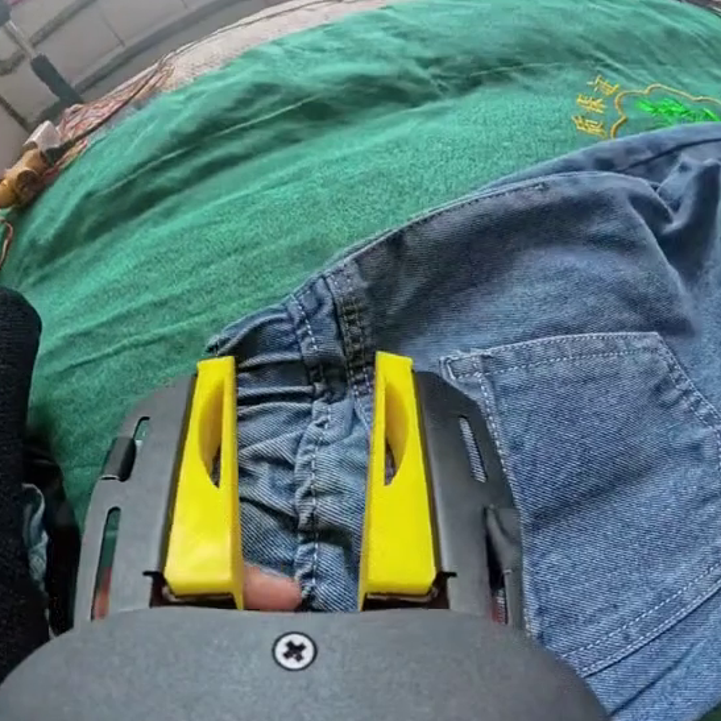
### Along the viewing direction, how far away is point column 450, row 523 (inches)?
about 2.9 inches

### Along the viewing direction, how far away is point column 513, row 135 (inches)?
about 9.5 inches

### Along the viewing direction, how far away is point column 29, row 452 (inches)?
about 7.6 inches

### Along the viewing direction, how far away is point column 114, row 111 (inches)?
about 14.6 inches

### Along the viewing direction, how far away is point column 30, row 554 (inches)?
about 6.1 inches

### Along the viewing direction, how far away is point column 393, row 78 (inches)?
about 11.0 inches

